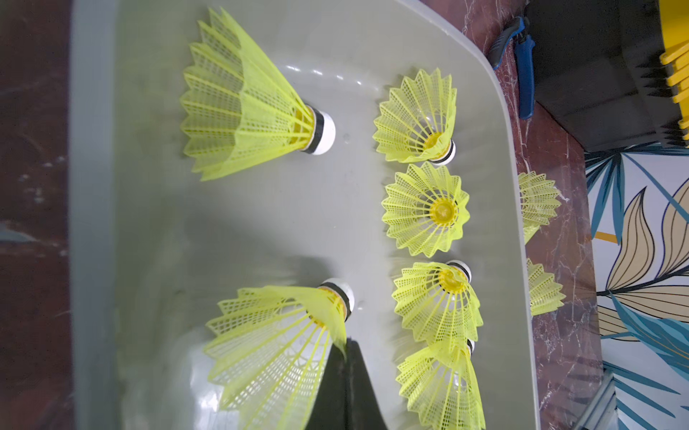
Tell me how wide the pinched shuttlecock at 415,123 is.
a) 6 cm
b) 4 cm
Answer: a) 6 cm
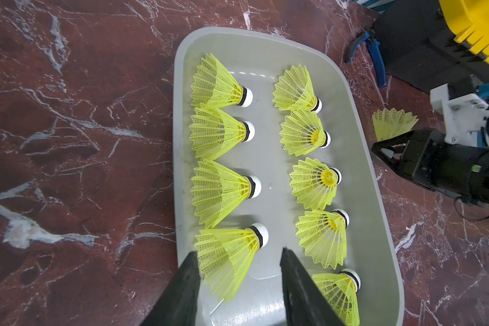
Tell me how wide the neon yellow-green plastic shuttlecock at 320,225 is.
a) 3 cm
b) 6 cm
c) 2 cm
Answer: b) 6 cm
